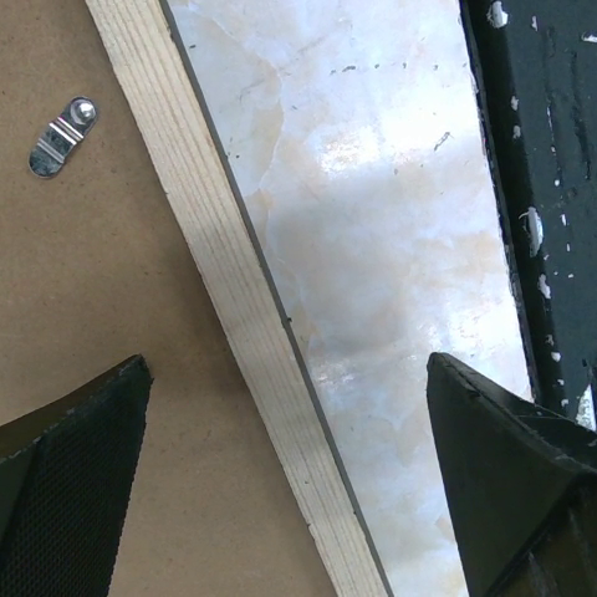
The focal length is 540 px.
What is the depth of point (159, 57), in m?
0.119
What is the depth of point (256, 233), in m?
0.153
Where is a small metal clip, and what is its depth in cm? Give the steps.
Position in the image: (67, 129)
Edge pixels: (35, 171), (89, 100)
Size in pixels = √((89 − 35)² + (171 − 100)²) = 89 px
True size ≈ 2.2 cm
Depth = focal length × true size / size in pixels = 540 × 2.2 / 89 = 13.3 cm
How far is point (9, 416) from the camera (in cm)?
15.9
